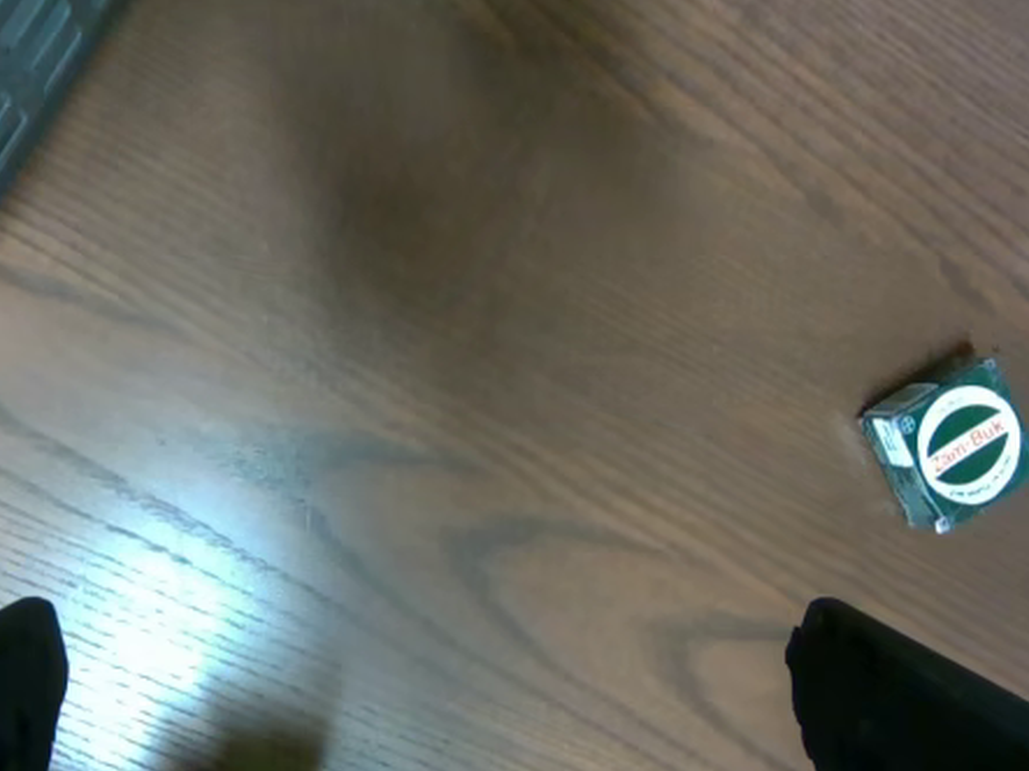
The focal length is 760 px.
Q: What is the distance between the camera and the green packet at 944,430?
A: 350 mm
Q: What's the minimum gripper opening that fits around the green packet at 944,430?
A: 68 mm
